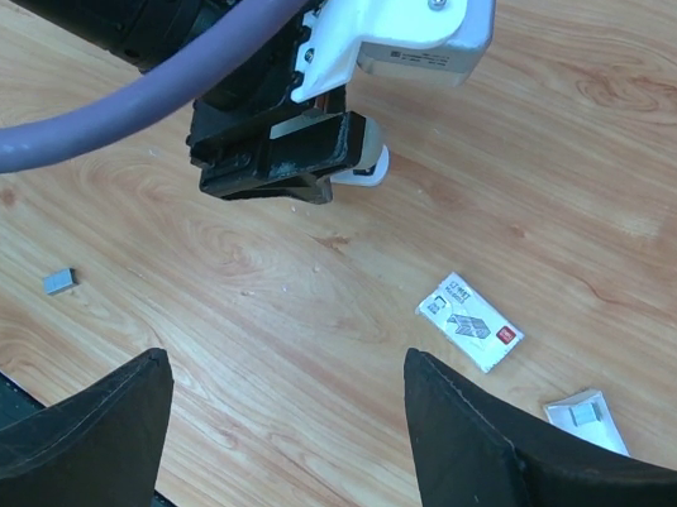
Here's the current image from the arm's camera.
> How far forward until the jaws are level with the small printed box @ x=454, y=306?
Roughly 11.4 cm ahead of the tips.
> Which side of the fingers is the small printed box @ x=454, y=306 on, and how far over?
That's 10.2 cm right.
